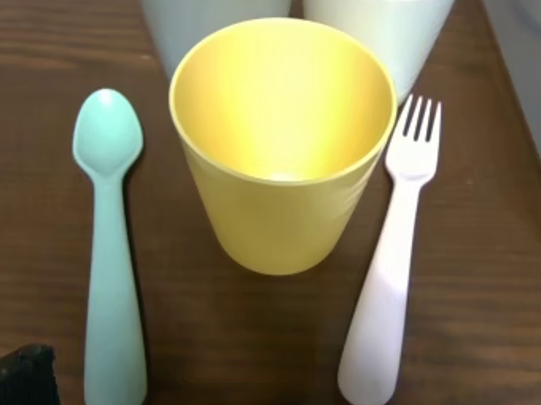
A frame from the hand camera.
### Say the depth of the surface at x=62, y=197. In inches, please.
9.7

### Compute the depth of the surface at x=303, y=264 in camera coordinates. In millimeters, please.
219

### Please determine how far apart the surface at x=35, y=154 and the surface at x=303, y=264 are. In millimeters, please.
145

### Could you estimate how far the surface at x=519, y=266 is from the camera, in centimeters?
22.9

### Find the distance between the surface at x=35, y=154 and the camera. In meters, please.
0.260

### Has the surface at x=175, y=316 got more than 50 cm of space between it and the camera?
no

